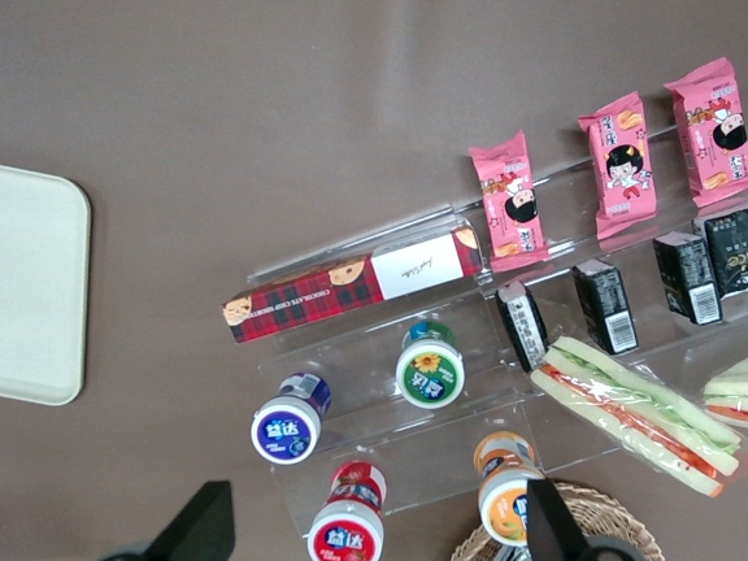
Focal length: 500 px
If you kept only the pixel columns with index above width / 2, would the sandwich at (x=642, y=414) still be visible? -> yes
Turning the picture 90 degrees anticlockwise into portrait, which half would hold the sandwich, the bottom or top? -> top
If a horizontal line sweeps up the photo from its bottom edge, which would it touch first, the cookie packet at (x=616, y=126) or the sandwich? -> the sandwich
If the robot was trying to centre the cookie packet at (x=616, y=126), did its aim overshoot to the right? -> no
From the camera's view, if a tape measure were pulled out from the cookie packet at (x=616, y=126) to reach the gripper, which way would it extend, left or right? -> left
